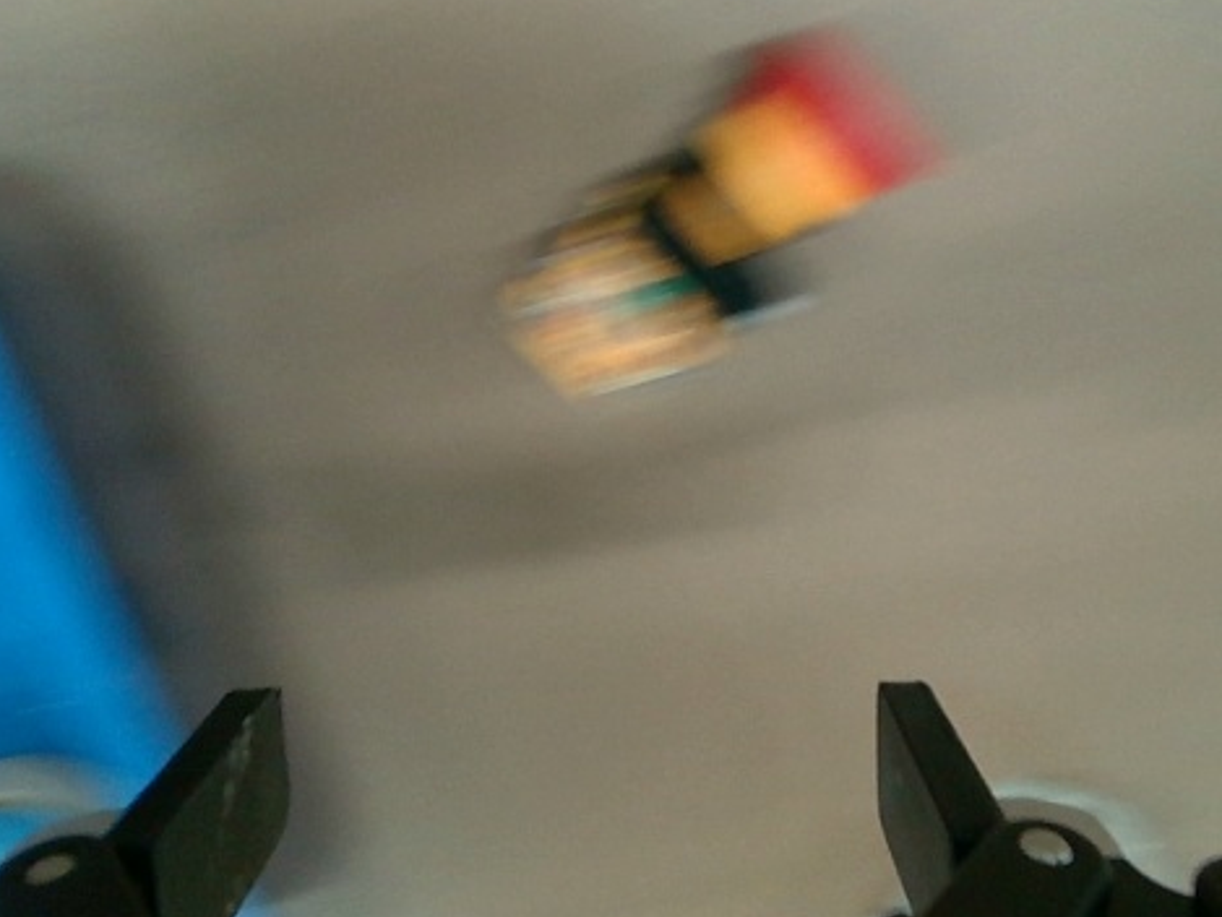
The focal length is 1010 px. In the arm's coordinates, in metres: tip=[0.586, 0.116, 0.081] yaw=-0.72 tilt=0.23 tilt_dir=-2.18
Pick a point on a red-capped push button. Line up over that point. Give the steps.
Red-capped push button: at (702, 235)
Where the gripper would land: (589, 463)
Gap right in the image: about 0.024 m
Gap up in the image: about 0.064 m
Image right, in the arm's axes = (cos(yaw), sin(yaw)) = (cos(-0.72), sin(-0.72)) = (0.752, -0.659)
Image up, in the arm's axes = (-sin(yaw), cos(yaw)) = (0.659, 0.752)
Move = gap right * image right + gap up * image up = 0.024 * (0.752, -0.659) + 0.064 * (0.659, 0.752) = (0.060, 0.032) m
New position = tip + move = (0.586, 0.116) + (0.060, 0.032) = (0.646, 0.148) m
Distance to move = sqrt(0.060^2 + 0.032^2) = 0.068 m
Lined up before the move (within 0.02 m)? 0.068 >= 0.02, so no
